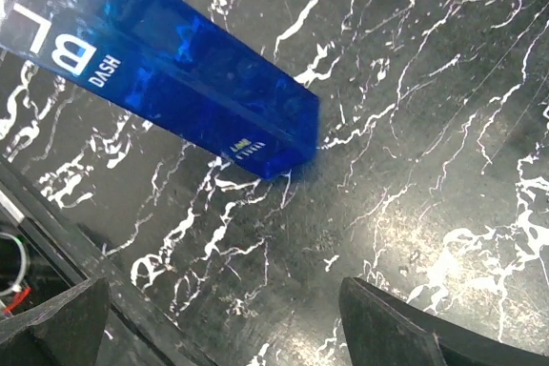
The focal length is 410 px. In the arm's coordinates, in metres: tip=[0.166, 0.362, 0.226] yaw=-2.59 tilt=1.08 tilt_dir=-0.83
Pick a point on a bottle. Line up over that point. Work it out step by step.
Bottle: pixel (139, 50)
Where the gripper would land: (307, 296)
Gap right in the image ≈ -0.068 m
Gap up in the image ≈ 0.139 m
Image right, in the arm's axes = (cos(yaw), sin(yaw)) = (cos(-2.59), sin(-2.59)) = (-0.852, -0.524)
Image up, in the arm's axes = (-sin(yaw), cos(yaw)) = (0.524, -0.852)
Move = gap right * image right + gap up * image up = -0.068 * (-0.852, -0.524) + 0.139 * (0.524, -0.852) = (0.131, -0.083) m
New position = tip + move = (0.166, 0.362) + (0.131, -0.083) = (0.297, 0.279) m
Length of the move = sqrt(0.131^2 + (-0.083)^2) = 0.155 m
Lined up before the move (within 0.02 m)? 0.155 >= 0.02, so no
